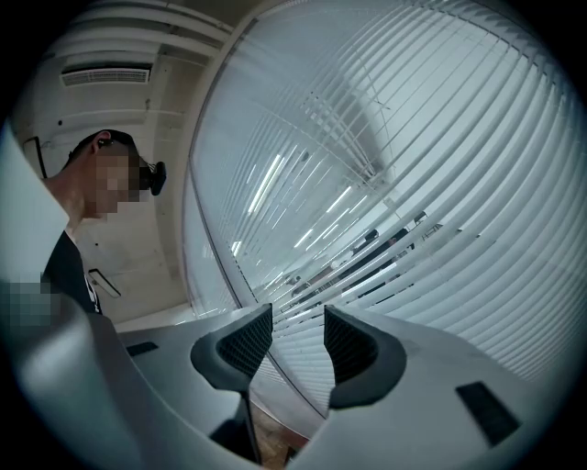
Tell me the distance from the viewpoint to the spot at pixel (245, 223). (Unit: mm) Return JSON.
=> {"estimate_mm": 365}
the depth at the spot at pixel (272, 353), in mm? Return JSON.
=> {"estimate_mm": 382}
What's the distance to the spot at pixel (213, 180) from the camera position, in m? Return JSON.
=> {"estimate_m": 0.492}
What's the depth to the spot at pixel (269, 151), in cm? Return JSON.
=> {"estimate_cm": 27.4}
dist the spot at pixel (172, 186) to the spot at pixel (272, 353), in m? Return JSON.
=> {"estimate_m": 1.664}
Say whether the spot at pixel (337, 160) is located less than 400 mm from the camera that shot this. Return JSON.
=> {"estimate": true}
